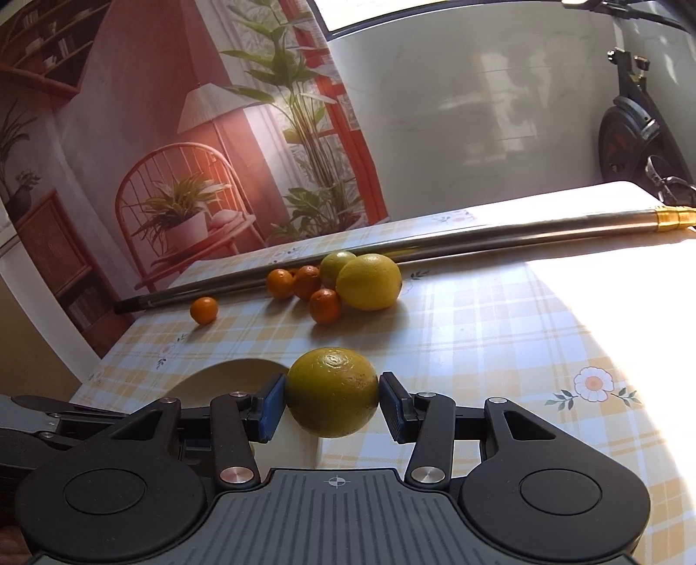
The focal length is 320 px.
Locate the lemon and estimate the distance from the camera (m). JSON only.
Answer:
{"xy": [369, 281], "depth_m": 0.295}

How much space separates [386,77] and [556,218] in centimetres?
114.9

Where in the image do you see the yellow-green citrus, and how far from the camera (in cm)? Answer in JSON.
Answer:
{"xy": [333, 391], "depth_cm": 12.7}

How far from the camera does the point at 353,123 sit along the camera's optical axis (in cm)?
106.6

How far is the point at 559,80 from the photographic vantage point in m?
0.84

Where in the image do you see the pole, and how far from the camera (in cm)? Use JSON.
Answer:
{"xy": [522, 228], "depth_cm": 30.3}

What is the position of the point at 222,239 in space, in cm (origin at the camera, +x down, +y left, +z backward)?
(-21.3, 36.0, -101.2)

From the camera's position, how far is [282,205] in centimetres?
107.5

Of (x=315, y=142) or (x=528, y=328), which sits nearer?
(x=528, y=328)

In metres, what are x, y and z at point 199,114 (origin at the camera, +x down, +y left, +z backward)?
(-0.592, 0.414, -0.827)

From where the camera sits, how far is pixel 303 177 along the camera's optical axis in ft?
3.50

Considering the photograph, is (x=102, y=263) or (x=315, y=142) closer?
(x=102, y=263)

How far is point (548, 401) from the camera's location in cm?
17.3

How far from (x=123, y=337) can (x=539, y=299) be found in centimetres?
64.1

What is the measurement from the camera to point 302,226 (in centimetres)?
113.5

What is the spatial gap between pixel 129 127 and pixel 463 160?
4.165 ft

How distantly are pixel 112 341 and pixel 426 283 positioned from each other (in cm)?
107.5

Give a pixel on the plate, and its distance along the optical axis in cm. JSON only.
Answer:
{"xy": [235, 376], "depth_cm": 28.7}

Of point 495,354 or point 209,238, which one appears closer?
point 495,354

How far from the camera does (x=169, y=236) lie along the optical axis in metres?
0.93

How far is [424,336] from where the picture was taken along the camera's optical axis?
27.1 cm
